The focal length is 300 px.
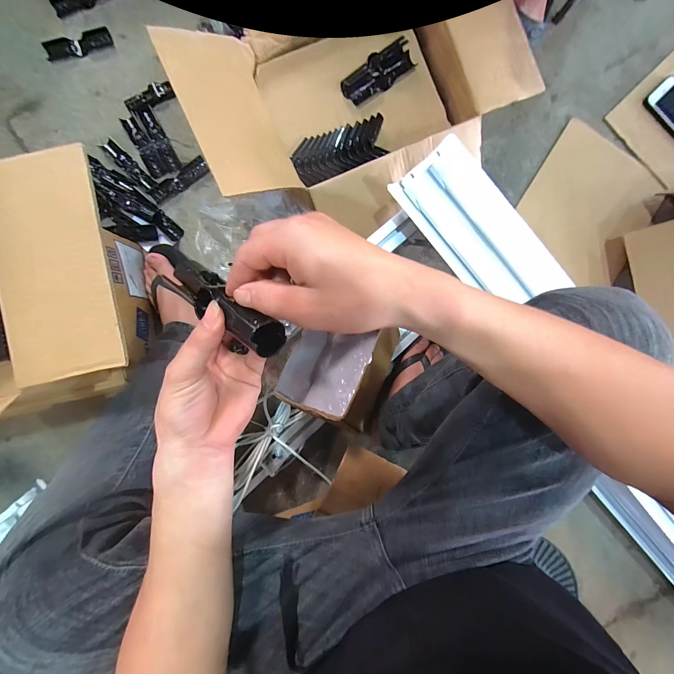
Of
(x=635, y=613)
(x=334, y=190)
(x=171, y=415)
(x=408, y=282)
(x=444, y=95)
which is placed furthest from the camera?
(x=635, y=613)

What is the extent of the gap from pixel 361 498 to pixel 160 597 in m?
0.34

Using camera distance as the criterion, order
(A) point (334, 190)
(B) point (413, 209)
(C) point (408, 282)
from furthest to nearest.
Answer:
(A) point (334, 190) > (B) point (413, 209) > (C) point (408, 282)

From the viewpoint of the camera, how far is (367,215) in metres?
0.55

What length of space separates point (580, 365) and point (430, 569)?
10.72 inches

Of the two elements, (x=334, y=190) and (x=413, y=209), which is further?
(x=334, y=190)

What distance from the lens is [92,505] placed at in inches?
11.94

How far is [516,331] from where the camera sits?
0.18 meters

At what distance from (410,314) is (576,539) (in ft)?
2.77

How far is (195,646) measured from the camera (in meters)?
0.23

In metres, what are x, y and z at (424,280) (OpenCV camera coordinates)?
(0.052, -0.033, 0.181)

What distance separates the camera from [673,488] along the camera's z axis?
0.18m

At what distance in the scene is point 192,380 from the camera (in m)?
0.23

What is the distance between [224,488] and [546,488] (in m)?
0.29

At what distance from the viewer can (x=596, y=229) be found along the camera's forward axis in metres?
0.67

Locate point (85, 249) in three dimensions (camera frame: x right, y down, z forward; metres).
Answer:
(-0.316, -0.110, 0.381)

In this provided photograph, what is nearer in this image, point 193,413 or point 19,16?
point 193,413

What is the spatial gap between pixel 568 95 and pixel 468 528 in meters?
0.89

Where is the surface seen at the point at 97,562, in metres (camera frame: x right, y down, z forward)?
(-0.206, 0.194, 0.261)

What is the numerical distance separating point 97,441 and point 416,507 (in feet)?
1.27

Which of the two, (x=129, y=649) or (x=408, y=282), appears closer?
(x=408, y=282)

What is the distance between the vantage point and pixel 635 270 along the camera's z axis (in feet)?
2.23

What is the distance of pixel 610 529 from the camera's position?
0.66 metres
